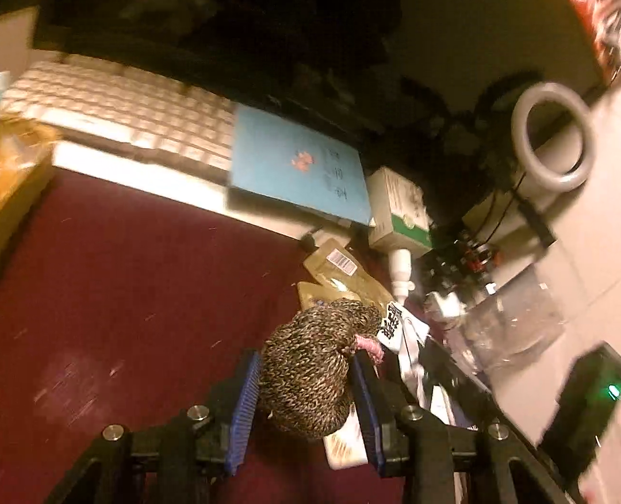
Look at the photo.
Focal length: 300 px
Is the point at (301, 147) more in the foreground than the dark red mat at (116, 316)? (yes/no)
No
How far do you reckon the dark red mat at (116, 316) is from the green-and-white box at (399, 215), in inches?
11.4
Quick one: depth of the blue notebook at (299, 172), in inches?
11.8
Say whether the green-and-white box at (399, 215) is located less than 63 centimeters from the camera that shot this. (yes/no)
Yes
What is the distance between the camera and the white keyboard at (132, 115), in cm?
22.5
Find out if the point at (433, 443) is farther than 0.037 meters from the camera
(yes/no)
Yes
